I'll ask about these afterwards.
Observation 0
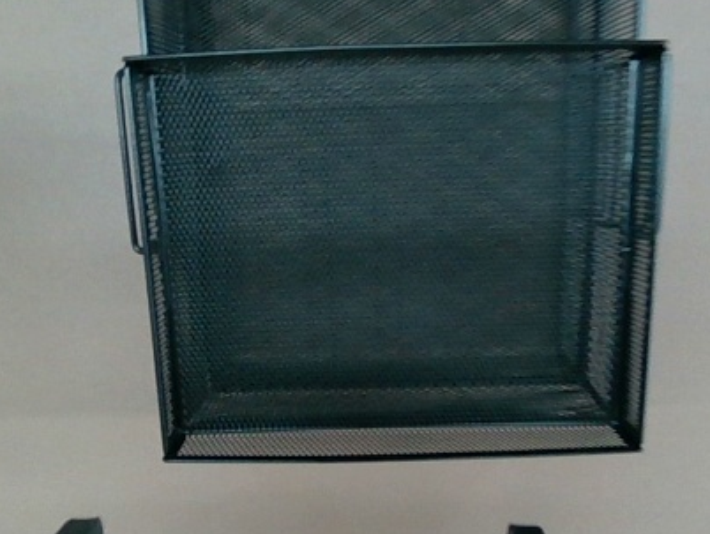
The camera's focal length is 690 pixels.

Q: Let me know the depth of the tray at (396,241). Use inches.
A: 18.7 inches
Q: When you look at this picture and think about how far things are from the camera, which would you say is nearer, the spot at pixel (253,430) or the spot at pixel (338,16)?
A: the spot at pixel (253,430)
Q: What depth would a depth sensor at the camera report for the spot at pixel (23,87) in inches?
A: 18.4 inches
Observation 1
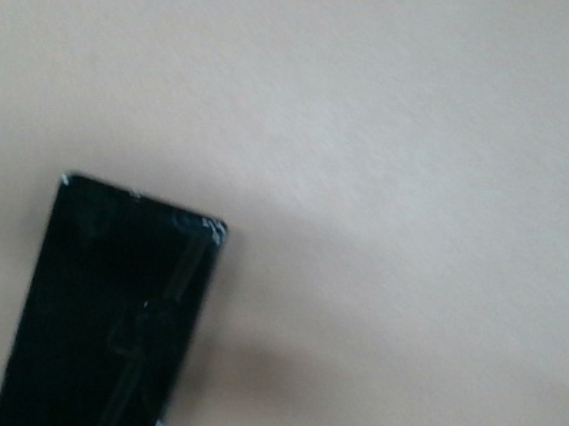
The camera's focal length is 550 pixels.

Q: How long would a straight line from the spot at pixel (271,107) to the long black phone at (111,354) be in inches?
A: 4.7 inches
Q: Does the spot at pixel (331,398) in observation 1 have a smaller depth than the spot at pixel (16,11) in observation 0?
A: yes
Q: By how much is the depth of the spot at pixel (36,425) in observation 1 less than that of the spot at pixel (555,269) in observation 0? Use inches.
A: 10.5 inches
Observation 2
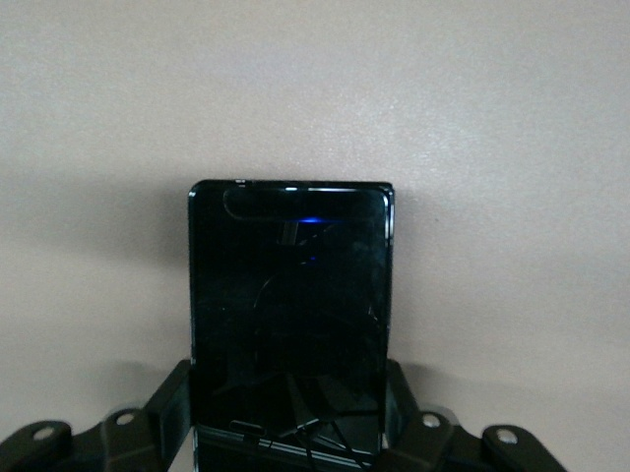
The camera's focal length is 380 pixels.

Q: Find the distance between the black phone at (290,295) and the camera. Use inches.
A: 5.2 inches
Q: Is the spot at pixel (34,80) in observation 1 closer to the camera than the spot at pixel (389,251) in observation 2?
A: no
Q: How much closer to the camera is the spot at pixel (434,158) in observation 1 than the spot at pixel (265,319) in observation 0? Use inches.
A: 9.7 inches
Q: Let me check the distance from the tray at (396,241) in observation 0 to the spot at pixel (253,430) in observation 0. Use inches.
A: 6.7 inches
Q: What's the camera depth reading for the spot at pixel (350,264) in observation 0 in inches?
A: 18.8 inches
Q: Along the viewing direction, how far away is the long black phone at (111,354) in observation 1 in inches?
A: 8.4 inches
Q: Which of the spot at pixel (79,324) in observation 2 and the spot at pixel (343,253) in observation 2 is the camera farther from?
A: the spot at pixel (79,324) in observation 2
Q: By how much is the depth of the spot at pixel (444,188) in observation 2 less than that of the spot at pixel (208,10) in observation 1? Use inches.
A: 3.5 inches
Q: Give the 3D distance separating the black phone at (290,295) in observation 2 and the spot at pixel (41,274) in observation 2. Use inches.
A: 4.0 inches
